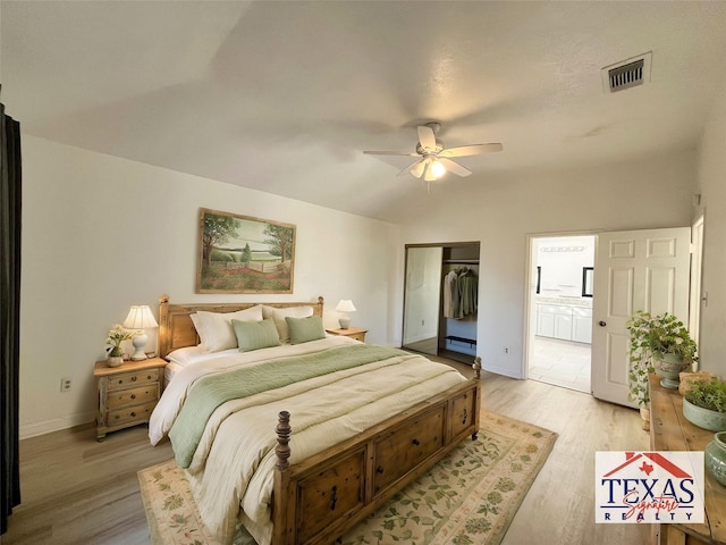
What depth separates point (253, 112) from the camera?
2.60 meters

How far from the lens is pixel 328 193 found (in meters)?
4.44

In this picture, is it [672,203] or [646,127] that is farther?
[672,203]

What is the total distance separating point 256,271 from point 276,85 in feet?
7.65

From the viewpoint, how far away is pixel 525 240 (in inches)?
173

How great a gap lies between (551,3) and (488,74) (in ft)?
1.80

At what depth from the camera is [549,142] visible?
3152mm

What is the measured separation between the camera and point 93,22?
1.70 meters

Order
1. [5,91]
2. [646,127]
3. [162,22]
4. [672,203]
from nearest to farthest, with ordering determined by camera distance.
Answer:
[162,22] < [5,91] < [646,127] < [672,203]

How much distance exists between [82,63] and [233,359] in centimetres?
234

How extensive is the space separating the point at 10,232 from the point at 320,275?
3.38 meters

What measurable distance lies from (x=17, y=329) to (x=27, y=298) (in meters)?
1.18

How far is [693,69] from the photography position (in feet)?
6.64

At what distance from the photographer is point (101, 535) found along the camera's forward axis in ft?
5.56

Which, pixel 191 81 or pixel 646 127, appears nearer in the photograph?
pixel 191 81

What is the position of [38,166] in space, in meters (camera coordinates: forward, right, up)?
(2.61, -2.75, 0.90)

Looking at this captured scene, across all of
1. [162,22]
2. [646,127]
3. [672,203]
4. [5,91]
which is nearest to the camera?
[162,22]

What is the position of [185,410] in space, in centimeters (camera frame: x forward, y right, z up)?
(217, -125, -97)

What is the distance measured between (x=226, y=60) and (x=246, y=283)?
98.4 inches

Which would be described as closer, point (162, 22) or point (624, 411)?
point (162, 22)

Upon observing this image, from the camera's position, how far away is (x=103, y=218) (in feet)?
9.55

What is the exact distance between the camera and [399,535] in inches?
69.1

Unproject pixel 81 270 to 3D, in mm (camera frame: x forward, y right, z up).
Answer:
(2801, -2562, 15)
